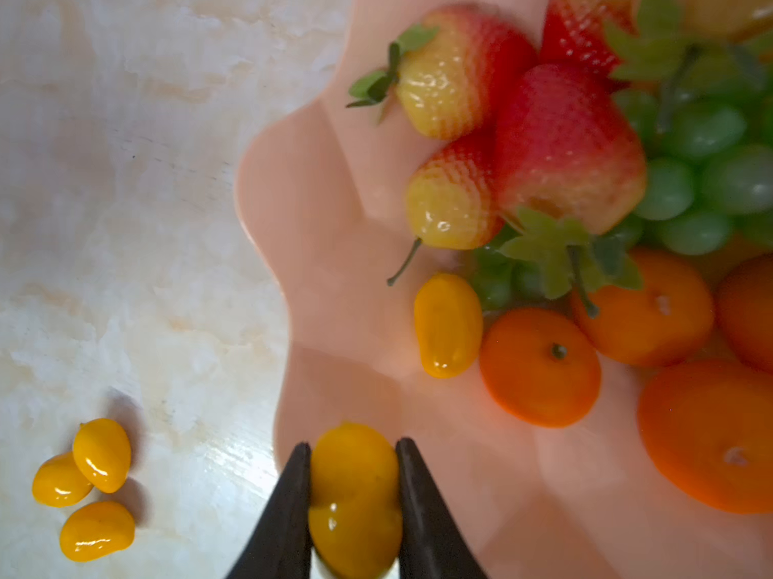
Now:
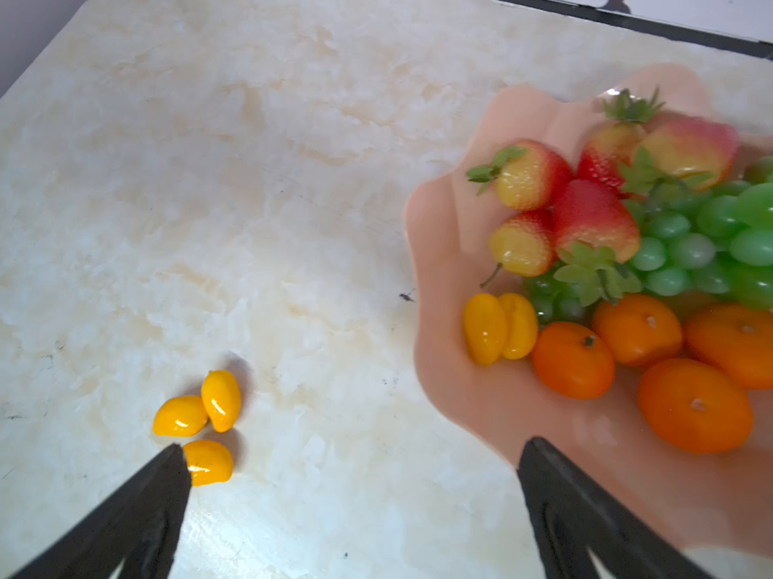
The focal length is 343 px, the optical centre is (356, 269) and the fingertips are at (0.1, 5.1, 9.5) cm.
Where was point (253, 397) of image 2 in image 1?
[146, 441]
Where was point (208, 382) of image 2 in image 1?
[77, 440]
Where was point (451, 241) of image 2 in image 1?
[349, 205]
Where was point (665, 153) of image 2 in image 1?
out of view
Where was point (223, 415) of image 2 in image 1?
[106, 476]
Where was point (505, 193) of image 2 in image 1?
[416, 116]
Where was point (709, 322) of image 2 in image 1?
[767, 298]
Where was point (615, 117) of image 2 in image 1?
out of view
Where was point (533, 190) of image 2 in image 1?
[458, 104]
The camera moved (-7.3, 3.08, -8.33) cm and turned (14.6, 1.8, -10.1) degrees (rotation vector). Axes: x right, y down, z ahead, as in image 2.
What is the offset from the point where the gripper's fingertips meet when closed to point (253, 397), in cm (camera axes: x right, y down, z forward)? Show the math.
In image 1: (146, 441)
Lens distortion: small
Corrected for the turn = (146, 441) rotated by (-14.6, -1.8, 10.1) degrees = (52, 522)
Parallax in x = 52 - 253 = -201 px
Pixels from centre = 52 - 356 = -304 px
Depth = (focal length * move right - pixels from centre * move ahead) / parallax = (343 * (-7.3) - (-304) * (-8.33)) / (-201) = (-2503.9 - 2532.32) / (-201) = -5036.22 / (-201) = 25.1 cm
Right of the camera: about -7.5 cm
Down from the camera: about 8.8 cm
From the fingertips = (right, down, depth) - fingertips = (-7.5, 8.8, 25.1) - (0.1, 5.1, 9.5) = (-7.6, 3.7, 15.6) cm
Between the fingers? no
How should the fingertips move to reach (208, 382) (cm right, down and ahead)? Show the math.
In image 1: (77, 440)
Lens distortion: small
Corrected for the turn = (77, 440) rotated by (-14.6, -1.8, 10.1) degrees = (-30, 507)
Parallax in x = -30 - 208 = -238 px
Pixels from centre = -30 - 356 = -386 px
Depth = (focal length * move right - pixels from centre * move ahead) / parallax = (343 * (-7.3) - (-386) * (-8.33)) / (-238) = (-2503.9 - 3215.38) / (-238) = -5719.28 / (-238) = 24.0 cm
Right of the camera: about -10.4 cm
Down from the camera: about 7.4 cm
From the fingertips = (right, down, depth) - fingertips = (-10.4, 7.4, 24.0) - (0.1, 5.1, 9.5) = (-10.5, 2.3, 14.5) cm
Between the fingers? no
